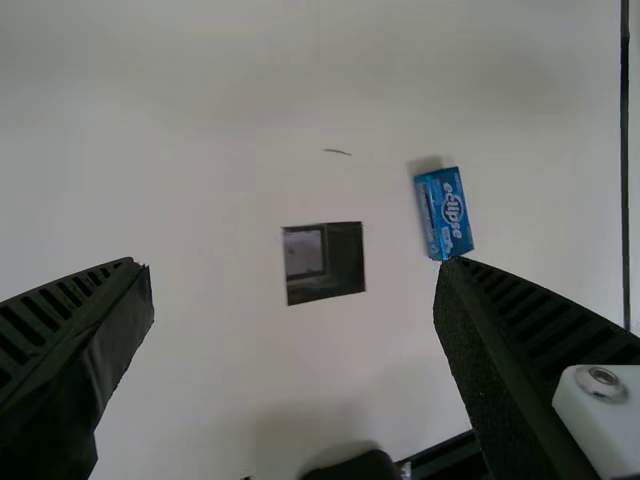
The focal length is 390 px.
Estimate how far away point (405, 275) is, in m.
0.342
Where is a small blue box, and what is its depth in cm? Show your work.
Position in the image: (438, 189)
Edges: (422, 219), (466, 210)
Size in the image = √((466 − 422)² + (219 − 210)²) = 45 px
Real size ≈ 3.9 cm
Depth = focal length × real size ÷ size in the image = 390 × 3.9 ÷ 45 = 33.8 cm
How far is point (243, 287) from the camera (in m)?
0.282
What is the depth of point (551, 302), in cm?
8.8
